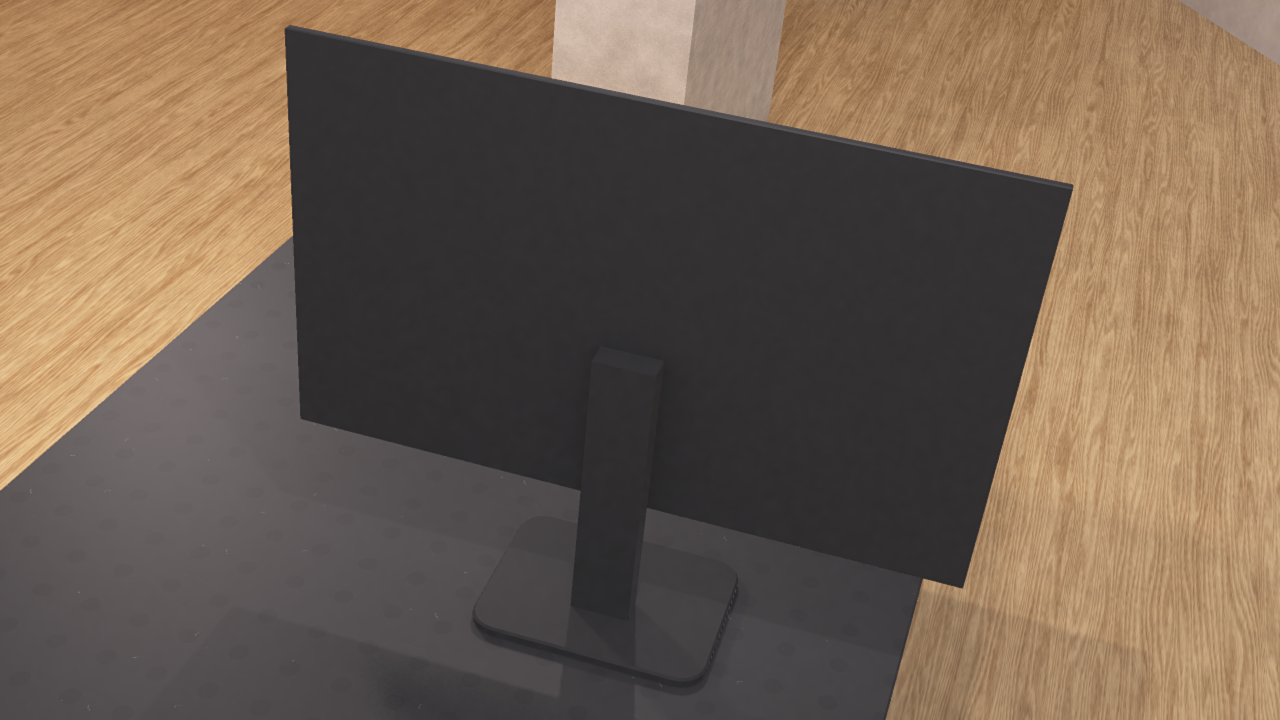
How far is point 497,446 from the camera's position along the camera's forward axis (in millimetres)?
1358

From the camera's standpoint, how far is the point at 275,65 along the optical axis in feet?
12.827

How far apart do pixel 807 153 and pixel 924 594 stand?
4.727 feet

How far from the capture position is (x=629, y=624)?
1.383 m

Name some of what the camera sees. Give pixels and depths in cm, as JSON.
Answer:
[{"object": "monitor", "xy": [656, 328], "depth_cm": 124.6}]

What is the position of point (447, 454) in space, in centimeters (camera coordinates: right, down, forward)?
(-17.4, 8.6, 138.0)

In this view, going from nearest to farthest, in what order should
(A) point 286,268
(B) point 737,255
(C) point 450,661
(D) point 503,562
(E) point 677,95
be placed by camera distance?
(B) point 737,255 < (C) point 450,661 < (D) point 503,562 < (A) point 286,268 < (E) point 677,95

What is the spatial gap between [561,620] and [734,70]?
7.174ft

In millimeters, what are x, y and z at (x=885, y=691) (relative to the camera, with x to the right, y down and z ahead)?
(219, 295, 1355)

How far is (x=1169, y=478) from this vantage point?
2752 mm

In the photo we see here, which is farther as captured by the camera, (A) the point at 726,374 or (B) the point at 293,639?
(B) the point at 293,639

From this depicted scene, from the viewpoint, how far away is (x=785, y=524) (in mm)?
1312

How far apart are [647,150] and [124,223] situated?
89.96 inches

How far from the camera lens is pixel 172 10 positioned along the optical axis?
13.622 ft

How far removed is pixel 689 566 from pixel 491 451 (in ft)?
0.767

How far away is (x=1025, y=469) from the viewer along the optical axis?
2.735 m

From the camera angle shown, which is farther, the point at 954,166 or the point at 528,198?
the point at 528,198

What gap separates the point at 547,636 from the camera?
4.464ft
